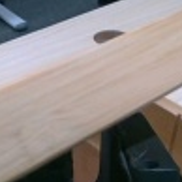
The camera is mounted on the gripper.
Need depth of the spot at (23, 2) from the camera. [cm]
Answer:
The spot at (23, 2) sits about 236.9 centimeters away.
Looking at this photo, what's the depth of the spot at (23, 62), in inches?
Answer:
Estimated at 20.2 inches.
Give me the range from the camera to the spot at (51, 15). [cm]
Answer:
It's 222.7 centimeters away.
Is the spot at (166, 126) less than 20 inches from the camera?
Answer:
Yes.
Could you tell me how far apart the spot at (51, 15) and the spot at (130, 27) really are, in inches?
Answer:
Roughly 65.9 inches.
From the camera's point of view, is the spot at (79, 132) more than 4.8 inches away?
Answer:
No.
